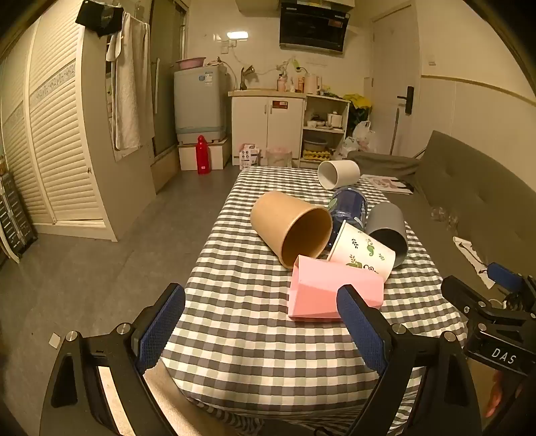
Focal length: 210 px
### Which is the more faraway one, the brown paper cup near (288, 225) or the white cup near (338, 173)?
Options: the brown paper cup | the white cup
the white cup

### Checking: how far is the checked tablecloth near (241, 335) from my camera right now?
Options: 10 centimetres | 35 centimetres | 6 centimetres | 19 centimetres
19 centimetres

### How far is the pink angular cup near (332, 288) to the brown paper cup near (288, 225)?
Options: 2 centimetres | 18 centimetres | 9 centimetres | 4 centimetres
9 centimetres

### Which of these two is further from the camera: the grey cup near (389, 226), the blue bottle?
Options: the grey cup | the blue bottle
the blue bottle

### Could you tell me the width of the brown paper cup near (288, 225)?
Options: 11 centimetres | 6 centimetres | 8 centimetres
8 centimetres

